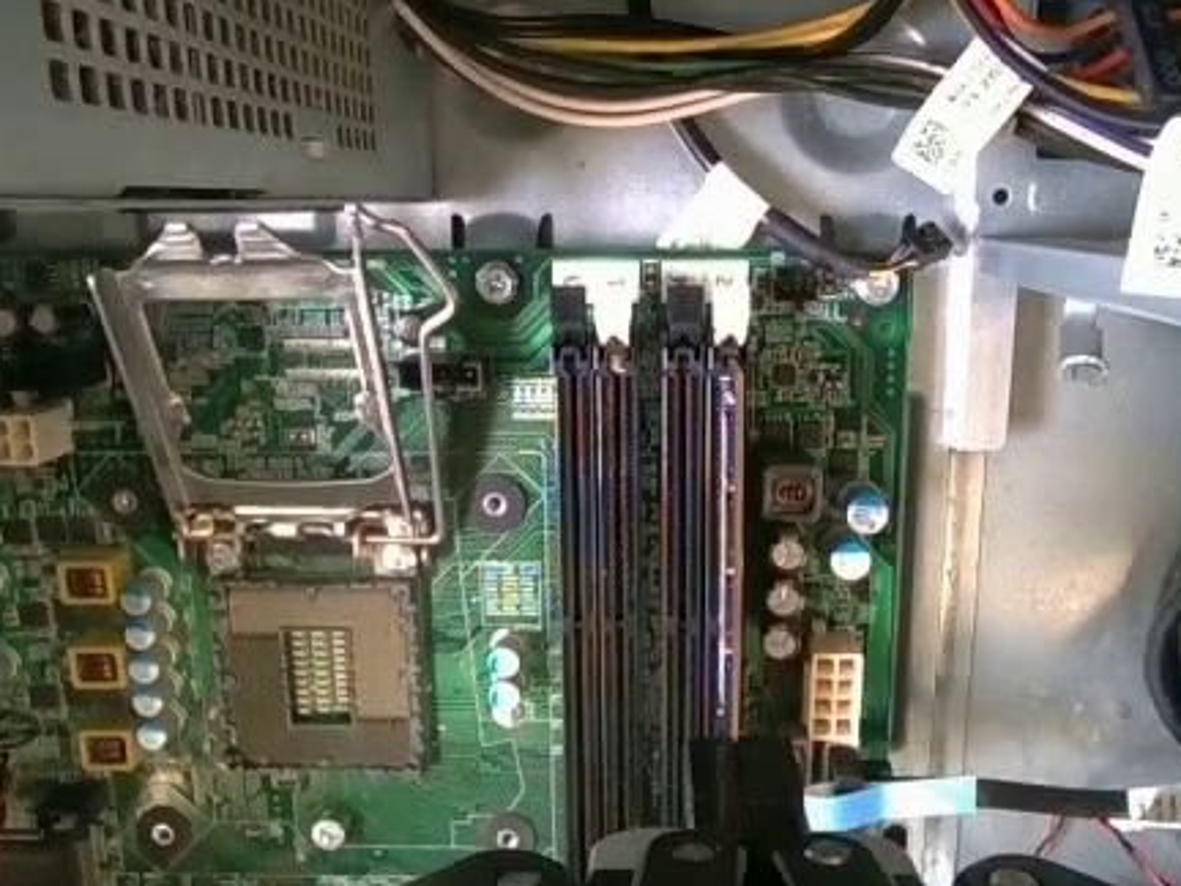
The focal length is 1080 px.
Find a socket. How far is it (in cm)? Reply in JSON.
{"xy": [310, 671], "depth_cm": 22.4}
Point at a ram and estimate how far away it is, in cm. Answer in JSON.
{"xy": [723, 545], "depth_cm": 20.5}
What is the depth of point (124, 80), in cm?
9.1
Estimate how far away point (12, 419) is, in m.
0.200
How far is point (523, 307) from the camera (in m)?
0.207
